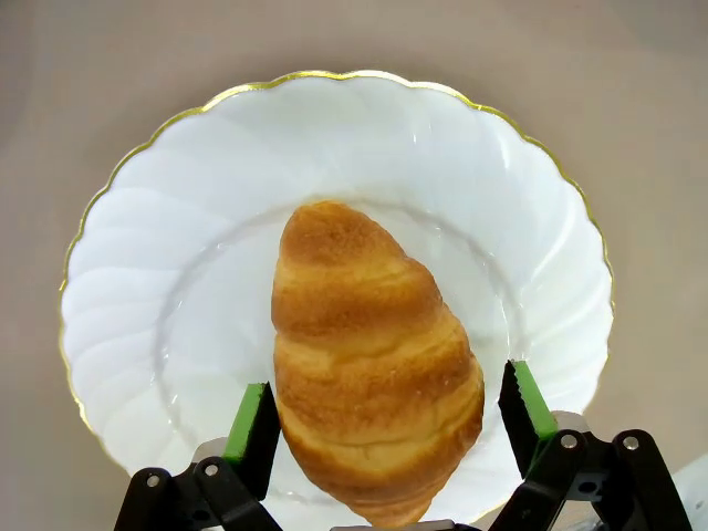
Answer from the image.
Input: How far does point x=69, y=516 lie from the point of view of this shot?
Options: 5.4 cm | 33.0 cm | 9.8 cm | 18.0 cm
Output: 18.0 cm
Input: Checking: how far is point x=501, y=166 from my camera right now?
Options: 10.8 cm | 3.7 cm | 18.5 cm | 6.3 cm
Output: 10.8 cm
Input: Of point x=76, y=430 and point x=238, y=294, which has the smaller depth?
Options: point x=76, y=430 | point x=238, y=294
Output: point x=238, y=294
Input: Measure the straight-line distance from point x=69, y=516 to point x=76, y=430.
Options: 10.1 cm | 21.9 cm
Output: 10.1 cm
